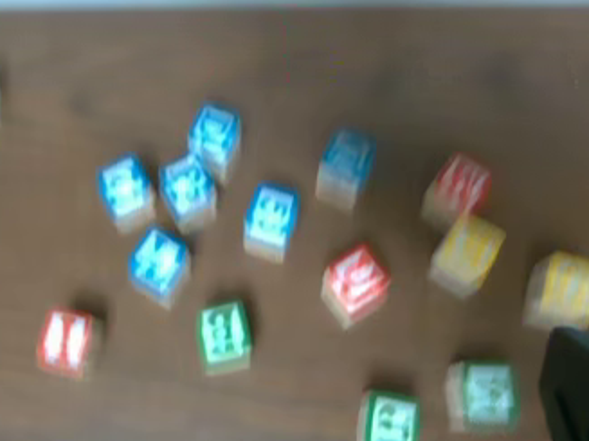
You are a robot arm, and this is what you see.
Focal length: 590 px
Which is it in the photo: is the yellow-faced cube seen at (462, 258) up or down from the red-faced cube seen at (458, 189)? Down.
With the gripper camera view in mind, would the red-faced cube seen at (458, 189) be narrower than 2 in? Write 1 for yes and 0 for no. 1
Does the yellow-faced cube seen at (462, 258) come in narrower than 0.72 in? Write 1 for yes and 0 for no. 0
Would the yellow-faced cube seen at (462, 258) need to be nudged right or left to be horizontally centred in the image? Left.
